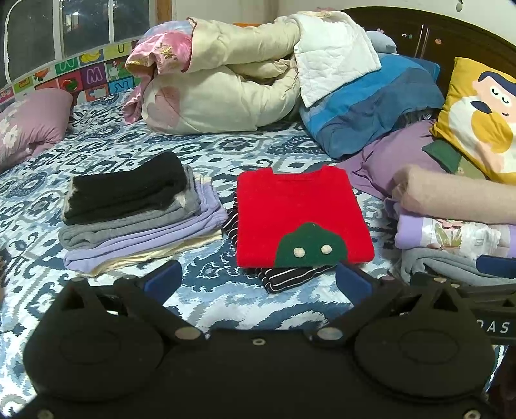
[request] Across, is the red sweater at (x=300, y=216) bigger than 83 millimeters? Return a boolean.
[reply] true
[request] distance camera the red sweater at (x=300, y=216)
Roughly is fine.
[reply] 35 centimeters
